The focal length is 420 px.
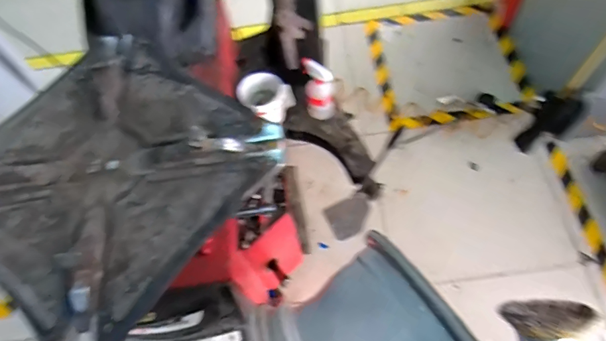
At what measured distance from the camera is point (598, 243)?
1427 mm

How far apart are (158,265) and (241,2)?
207.0cm

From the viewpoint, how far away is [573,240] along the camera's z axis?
1.439 meters

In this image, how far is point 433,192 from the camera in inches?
61.58

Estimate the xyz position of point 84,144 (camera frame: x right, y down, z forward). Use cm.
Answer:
(-45.7, -5.5, 88.0)

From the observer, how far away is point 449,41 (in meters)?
1.855

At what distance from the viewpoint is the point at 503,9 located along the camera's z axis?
1860 mm

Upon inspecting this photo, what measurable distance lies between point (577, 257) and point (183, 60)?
4.737 ft

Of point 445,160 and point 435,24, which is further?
point 435,24

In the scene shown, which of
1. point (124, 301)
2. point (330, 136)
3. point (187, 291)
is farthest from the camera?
point (330, 136)

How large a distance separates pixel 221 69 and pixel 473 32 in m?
1.216

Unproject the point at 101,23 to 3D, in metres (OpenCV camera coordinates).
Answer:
(-0.568, -0.415, 1.188)

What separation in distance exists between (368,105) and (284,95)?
1.686 ft

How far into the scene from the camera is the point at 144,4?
1169mm

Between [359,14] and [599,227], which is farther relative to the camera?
[359,14]

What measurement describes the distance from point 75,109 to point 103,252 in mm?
374

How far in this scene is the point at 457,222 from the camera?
1518 mm

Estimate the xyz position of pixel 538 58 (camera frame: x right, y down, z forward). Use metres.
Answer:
(0.958, -0.457, 1.710)

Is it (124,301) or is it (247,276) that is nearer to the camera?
(124,301)

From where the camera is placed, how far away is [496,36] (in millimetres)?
1814

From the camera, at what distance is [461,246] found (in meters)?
1.474

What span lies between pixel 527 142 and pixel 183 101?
741mm

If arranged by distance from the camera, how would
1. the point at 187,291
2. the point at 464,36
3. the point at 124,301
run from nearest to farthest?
the point at 124,301 → the point at 187,291 → the point at 464,36
